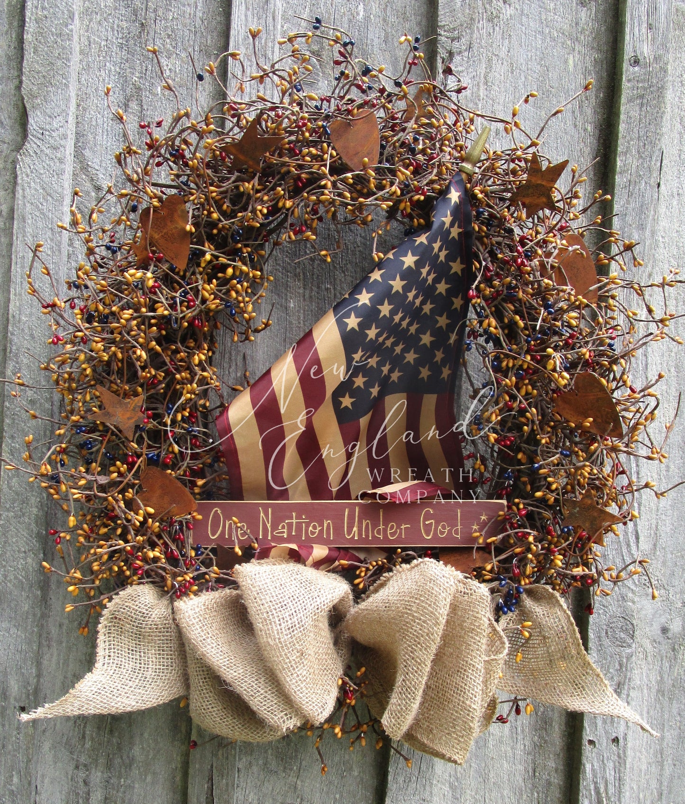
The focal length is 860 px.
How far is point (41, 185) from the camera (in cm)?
85.3
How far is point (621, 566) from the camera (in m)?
0.889
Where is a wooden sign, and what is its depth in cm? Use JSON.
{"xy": [350, 523], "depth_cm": 78.0}
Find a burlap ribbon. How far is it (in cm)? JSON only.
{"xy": [309, 651], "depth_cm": 70.9}
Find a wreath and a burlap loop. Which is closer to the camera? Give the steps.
Wreath: at (223, 282), depth ~ 78.3 cm
Burlap loop: at (429, 657), depth ~ 69.1 cm
Compare the depths: 69.1 < 78.3
Closer: burlap loop
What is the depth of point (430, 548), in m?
0.794
